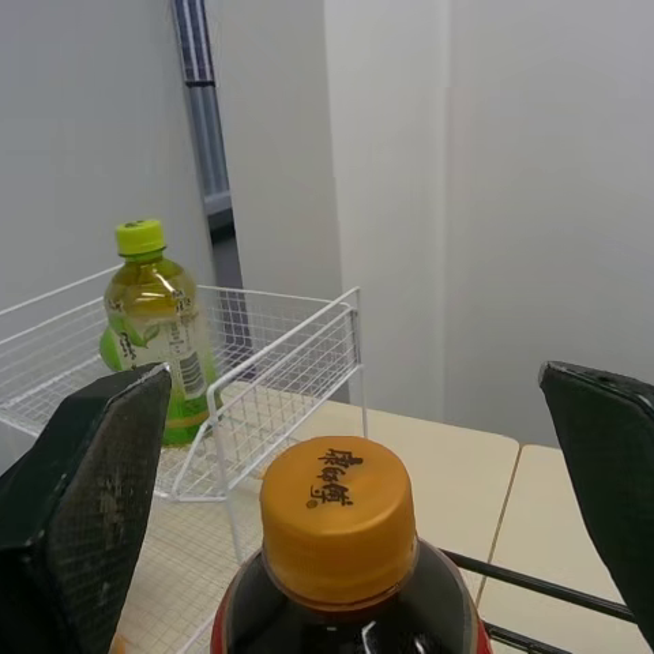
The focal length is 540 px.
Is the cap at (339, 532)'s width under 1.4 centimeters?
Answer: no
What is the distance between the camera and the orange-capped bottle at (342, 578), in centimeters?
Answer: It's about 8.6 centimeters away.
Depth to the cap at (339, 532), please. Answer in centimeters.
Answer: The depth is 8.4 centimeters.
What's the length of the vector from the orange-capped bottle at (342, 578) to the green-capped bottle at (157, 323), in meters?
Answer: 0.270 meters or so.
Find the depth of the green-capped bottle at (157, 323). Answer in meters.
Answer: It's 0.332 meters away.
